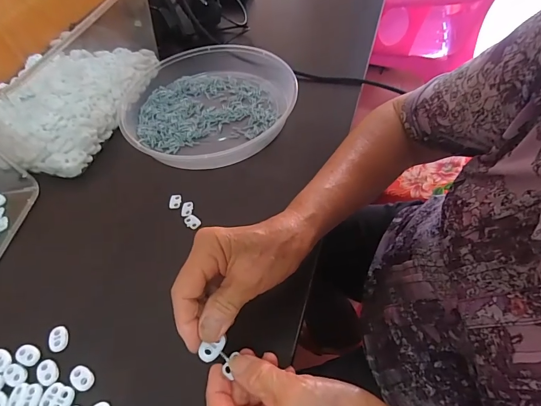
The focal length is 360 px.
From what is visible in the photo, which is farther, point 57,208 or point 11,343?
point 57,208

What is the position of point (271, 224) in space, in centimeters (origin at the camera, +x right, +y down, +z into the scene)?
(0.1, 1.6, 27.5)

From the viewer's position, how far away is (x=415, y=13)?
101.8 cm

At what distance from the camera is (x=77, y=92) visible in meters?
0.497

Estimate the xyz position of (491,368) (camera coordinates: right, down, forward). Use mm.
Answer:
(158, 119, 257)

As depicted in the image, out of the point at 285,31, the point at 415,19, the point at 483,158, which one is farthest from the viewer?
the point at 415,19

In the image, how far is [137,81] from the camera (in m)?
0.522

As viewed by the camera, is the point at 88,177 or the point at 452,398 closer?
the point at 452,398

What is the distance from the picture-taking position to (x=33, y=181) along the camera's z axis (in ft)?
1.462

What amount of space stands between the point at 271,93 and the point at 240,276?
34.0cm

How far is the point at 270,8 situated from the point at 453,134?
554mm

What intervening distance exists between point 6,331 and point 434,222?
440mm

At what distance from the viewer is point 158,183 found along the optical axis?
1.430 feet

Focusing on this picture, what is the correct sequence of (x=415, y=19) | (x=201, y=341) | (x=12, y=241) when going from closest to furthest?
(x=201, y=341) < (x=12, y=241) < (x=415, y=19)

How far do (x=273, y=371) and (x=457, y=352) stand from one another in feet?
0.563

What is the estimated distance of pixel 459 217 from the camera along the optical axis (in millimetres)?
295

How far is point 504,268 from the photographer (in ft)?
0.850

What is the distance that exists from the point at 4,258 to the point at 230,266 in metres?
0.293

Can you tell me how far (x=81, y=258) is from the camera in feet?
1.248

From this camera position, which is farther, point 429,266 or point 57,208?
point 57,208

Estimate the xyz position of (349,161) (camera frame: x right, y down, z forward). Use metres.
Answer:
(0.074, -0.039, 0.336)

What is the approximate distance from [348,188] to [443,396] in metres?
0.202

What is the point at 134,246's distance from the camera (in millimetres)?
386
